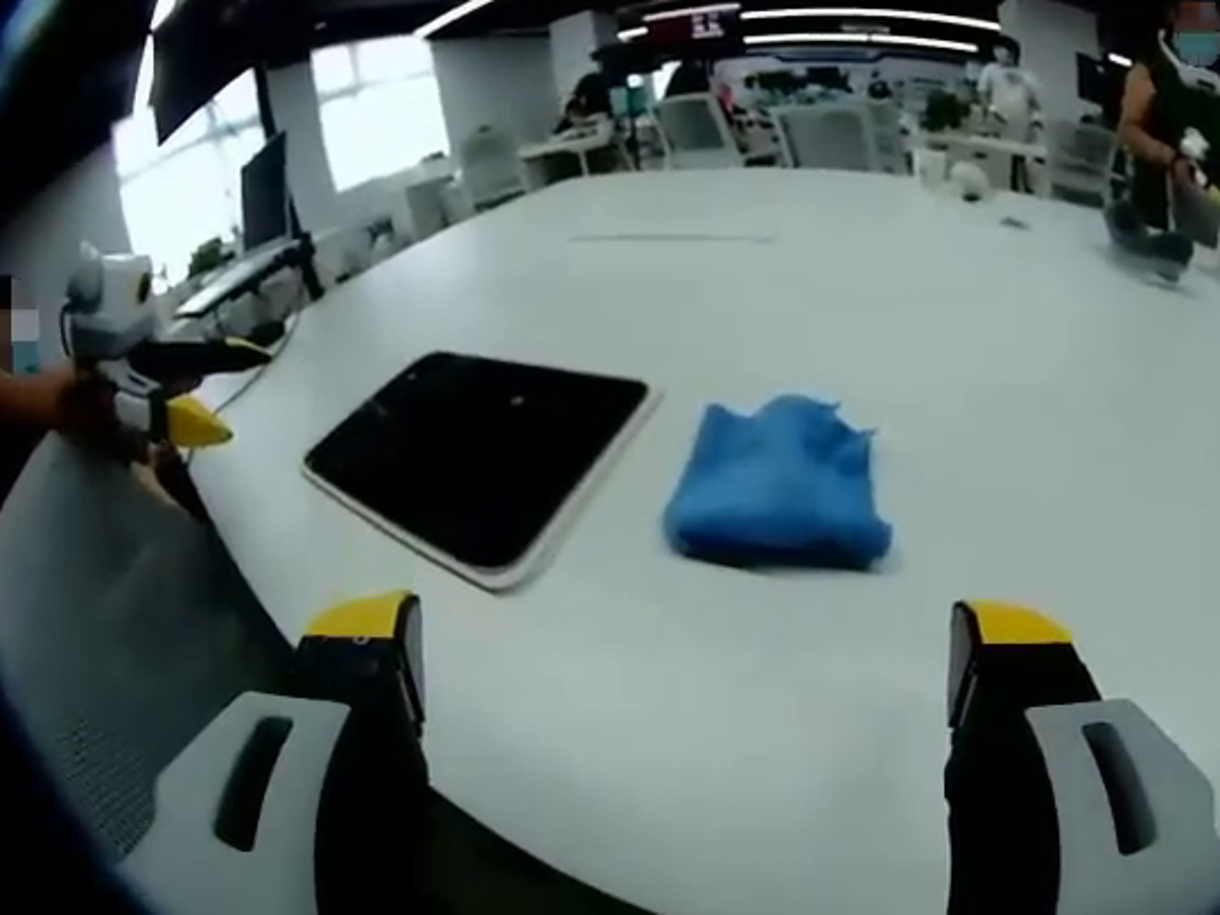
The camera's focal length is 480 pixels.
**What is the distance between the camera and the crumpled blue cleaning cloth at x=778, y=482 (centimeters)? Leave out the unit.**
19.3

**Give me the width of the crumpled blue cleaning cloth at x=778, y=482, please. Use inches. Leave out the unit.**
3.6

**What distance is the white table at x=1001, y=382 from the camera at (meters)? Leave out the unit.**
0.263

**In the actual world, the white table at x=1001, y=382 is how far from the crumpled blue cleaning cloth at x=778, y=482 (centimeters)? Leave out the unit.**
19.7

